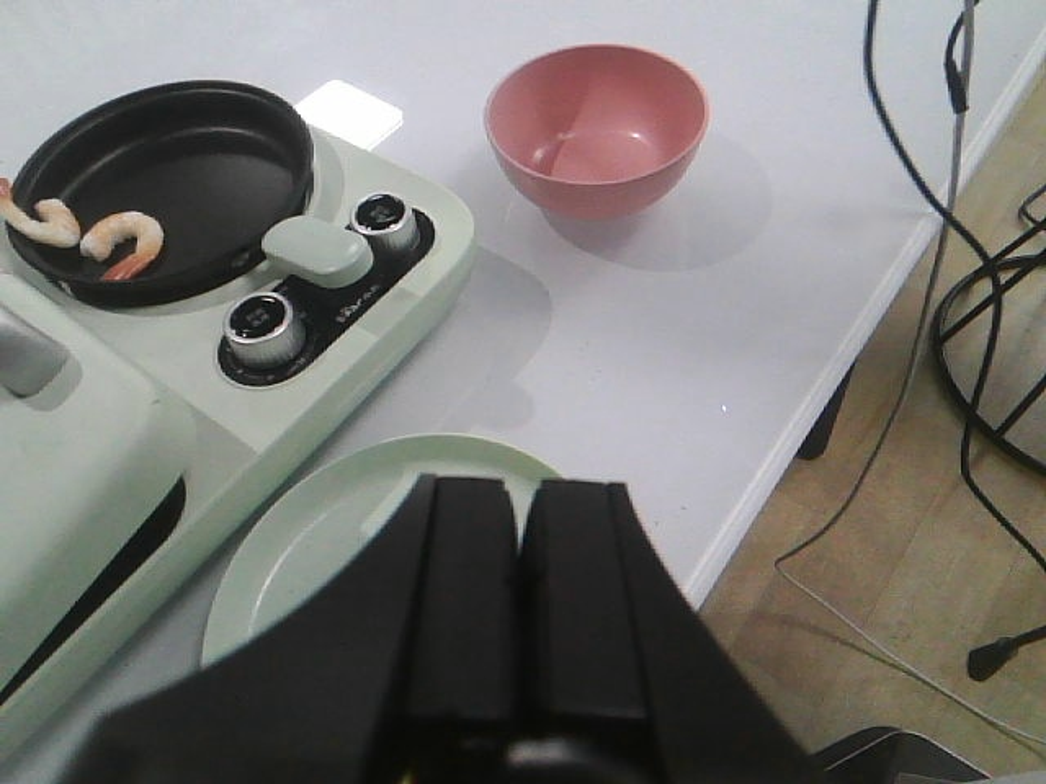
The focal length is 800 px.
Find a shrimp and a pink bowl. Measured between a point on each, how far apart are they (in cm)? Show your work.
Shrimp: at (59, 229), depth ~ 43.8 cm
Pink bowl: at (597, 126), depth ~ 54.6 cm
Gap in the image plane ~ 31.4 cm
Depth gap = 54.6 - 43.8 = 10.8 cm
Straight-line distance = sqrt(gap in the image plane**2 + depth gap**2) = sqrt(31.4**2 + 10.8**2) = 33.2 cm
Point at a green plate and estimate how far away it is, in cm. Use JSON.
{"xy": [317, 526], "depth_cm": 38.9}
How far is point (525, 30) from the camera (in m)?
0.65
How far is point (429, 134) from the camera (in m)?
0.58
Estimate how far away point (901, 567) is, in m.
1.17
